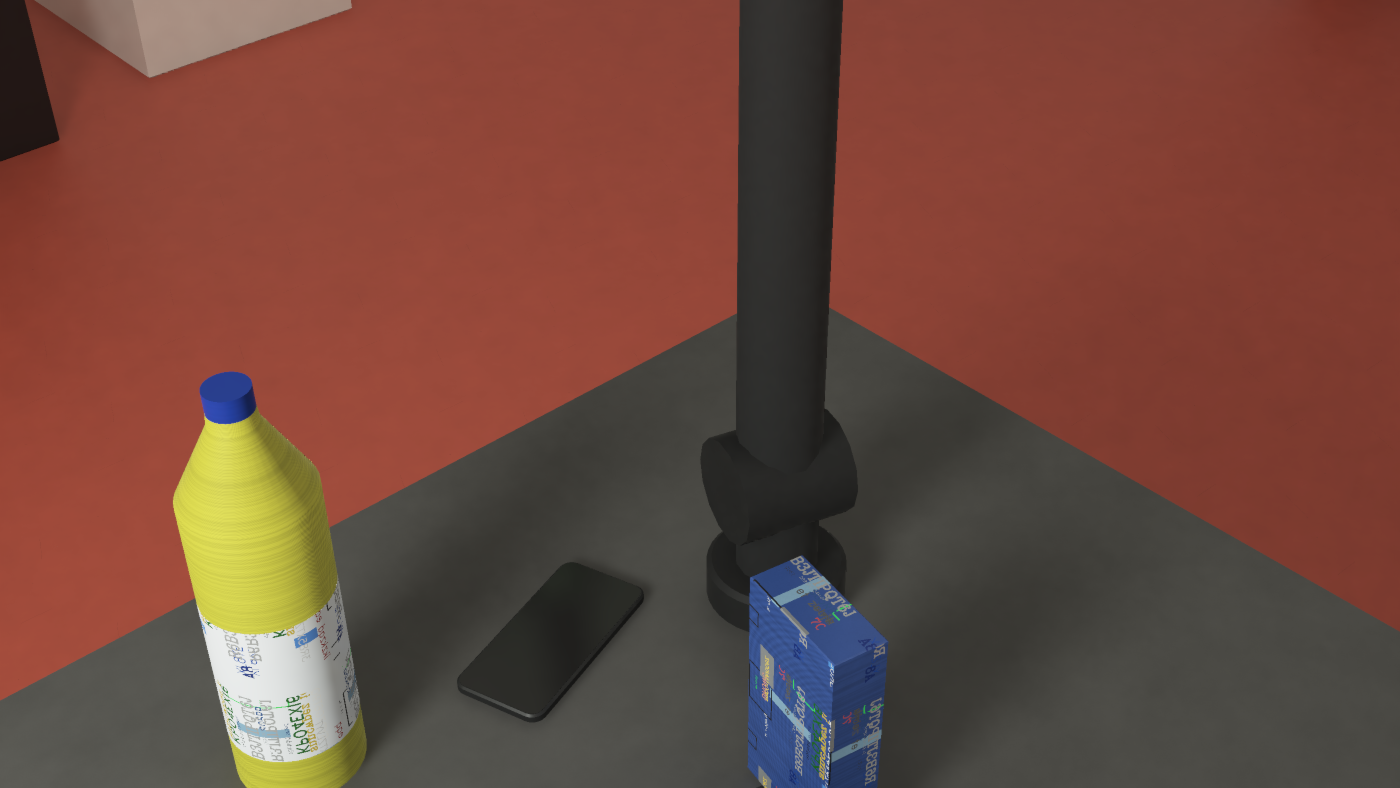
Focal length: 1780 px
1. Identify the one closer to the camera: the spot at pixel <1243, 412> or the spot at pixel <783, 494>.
spot at pixel <783, 494>
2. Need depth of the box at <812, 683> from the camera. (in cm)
107
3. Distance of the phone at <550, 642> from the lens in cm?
129
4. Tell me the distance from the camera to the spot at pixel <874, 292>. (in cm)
277
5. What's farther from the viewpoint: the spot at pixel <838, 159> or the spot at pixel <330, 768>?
spot at pixel <838, 159>
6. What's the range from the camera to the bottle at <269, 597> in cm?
107
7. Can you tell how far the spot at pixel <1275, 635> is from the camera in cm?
130
